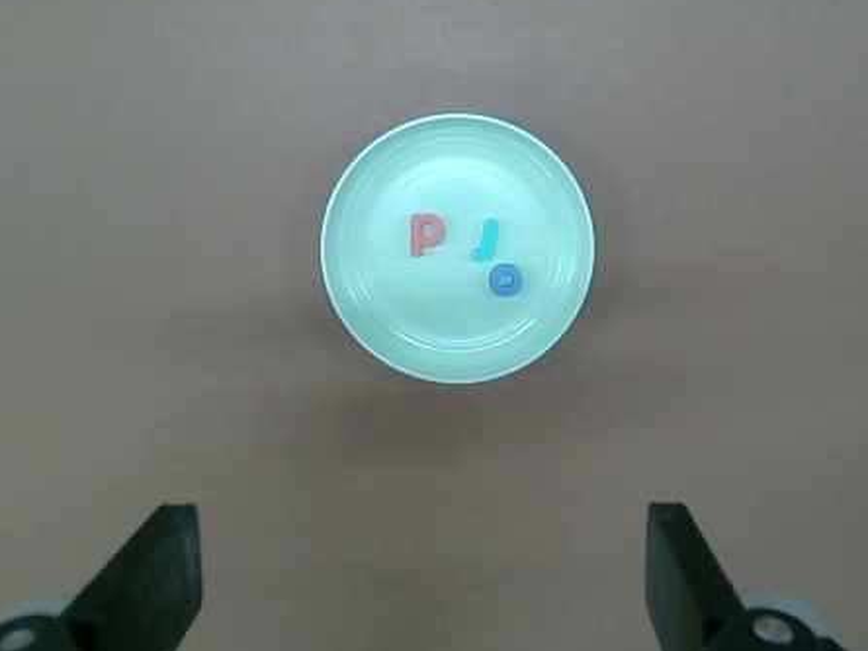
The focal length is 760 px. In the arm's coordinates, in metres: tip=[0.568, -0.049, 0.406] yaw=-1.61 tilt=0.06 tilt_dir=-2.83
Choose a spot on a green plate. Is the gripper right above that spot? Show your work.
Green plate: at (456, 239)
Going straight down, the gripper lands at: (447, 237)
Offset right in the image ≈ 0.006 m
Offset up in the image ≈ -0.001 m
Image right, in the arm's axes = (cos(yaw), sin(yaw)) = (cos(-1.61), sin(-1.61)) = (-0.039, -0.999)
Image up, in the arm's axes = (-sin(yaw), cos(yaw)) = (0.999, -0.039)
Move = offset right × image right + offset up × image up = 0.006 × (-0.039, -0.999) + (-0.001) × (0.999, -0.039) = (-0.001, -0.006) m
New position = tip + move = (0.568, -0.049) + (-0.001, -0.006) = (0.567, -0.055) m
Length of the move = √((-0.001)² + (-0.006)²) = 0.006 m
Lined up (within 0.02 m)? 0.006 < 0.02, so yes
